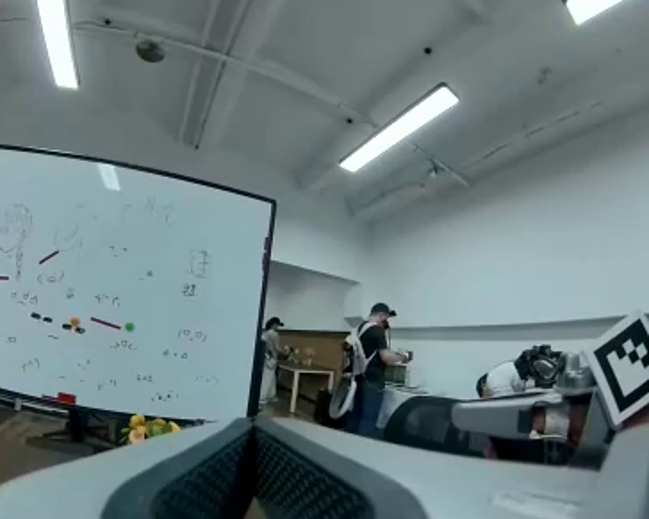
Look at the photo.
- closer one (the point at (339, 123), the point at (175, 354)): point at (175, 354)
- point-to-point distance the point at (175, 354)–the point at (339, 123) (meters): 3.02
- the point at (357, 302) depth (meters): 4.30
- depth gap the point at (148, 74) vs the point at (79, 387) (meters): 1.64
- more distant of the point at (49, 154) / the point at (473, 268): point at (473, 268)
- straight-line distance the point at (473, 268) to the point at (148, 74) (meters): 4.14
